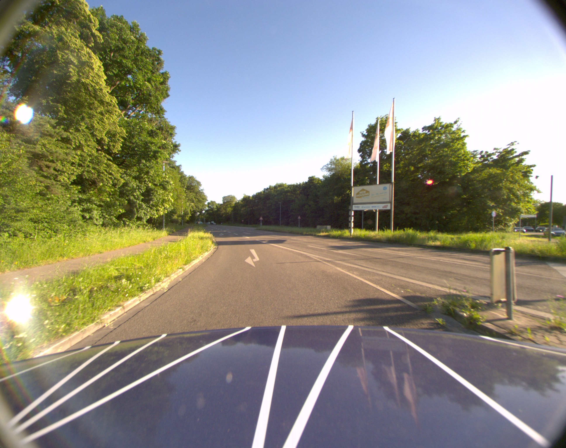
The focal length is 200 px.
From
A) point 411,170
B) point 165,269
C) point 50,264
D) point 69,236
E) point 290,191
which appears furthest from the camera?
point 290,191

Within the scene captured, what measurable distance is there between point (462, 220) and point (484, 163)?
1079cm

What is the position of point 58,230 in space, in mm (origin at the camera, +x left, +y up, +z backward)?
(11042, -218, -9740)

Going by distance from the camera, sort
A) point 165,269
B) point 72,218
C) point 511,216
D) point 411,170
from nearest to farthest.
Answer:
point 165,269 < point 72,218 < point 511,216 < point 411,170

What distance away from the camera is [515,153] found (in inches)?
1181

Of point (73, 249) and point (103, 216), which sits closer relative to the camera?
point (73, 249)

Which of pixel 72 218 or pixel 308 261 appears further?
pixel 72 218

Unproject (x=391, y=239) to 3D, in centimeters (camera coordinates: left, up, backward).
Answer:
(-736, -90, -1361)

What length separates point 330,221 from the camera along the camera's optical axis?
45621 millimetres

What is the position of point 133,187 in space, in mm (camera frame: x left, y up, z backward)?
(12028, 3075, -15839)

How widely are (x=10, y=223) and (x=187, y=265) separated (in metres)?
6.42

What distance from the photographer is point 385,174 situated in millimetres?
37078

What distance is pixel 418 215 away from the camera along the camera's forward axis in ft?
96.7

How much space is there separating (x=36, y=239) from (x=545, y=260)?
20792 millimetres

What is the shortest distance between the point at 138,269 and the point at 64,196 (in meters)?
10.1

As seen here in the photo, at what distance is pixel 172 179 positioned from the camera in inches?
900

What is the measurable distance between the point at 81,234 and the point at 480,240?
2123 cm

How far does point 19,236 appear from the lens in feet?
23.2

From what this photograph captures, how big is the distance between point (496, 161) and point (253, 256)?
1567 inches

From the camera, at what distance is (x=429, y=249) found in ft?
36.6

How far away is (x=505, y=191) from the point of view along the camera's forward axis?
2464 cm

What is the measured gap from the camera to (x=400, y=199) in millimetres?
30938

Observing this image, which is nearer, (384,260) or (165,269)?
(165,269)
